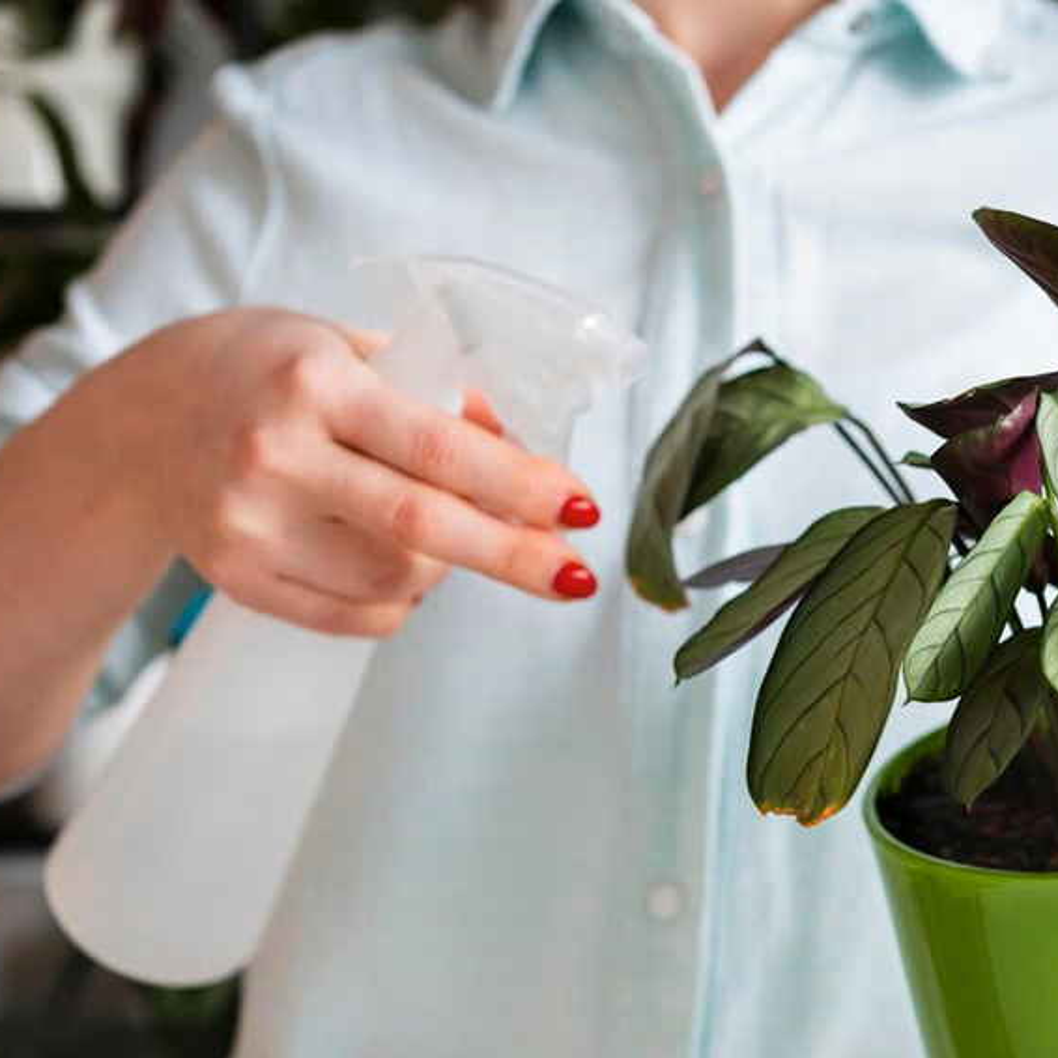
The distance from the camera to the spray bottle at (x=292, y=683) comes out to 656 millimeters.
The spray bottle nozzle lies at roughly 585 millimeters from the camera.
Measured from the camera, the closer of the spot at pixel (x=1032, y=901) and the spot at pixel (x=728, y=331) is the spot at pixel (x=1032, y=901).
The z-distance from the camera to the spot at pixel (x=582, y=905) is 750 millimeters.
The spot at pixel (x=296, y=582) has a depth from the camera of 610 millimeters.
